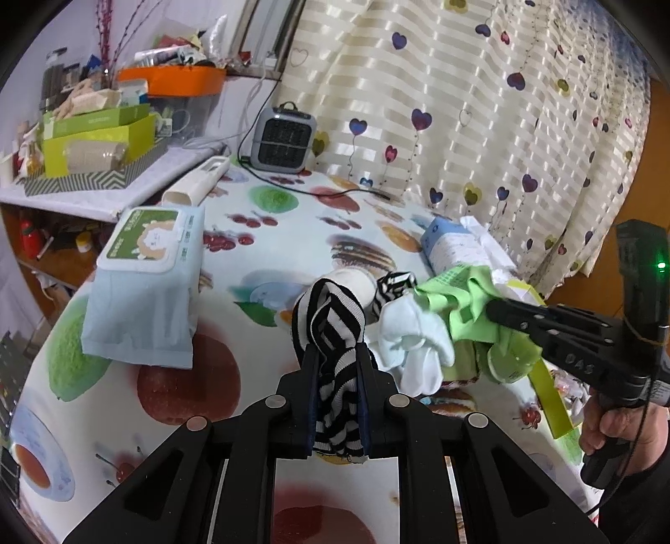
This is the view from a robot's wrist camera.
As for the point at <281, 139> and the point at <476, 389>, the farther away is the point at <281, 139>.
The scene depth at the point at <240, 374> is 17.7 cm.
From where the picture was taken, the point at <350, 481> is about 14.0 cm away.
Measured from the camera, the point at <516, 132> is 51.8 cm away.
The range from the camera to the point at <128, 204> is 28.3 cm.
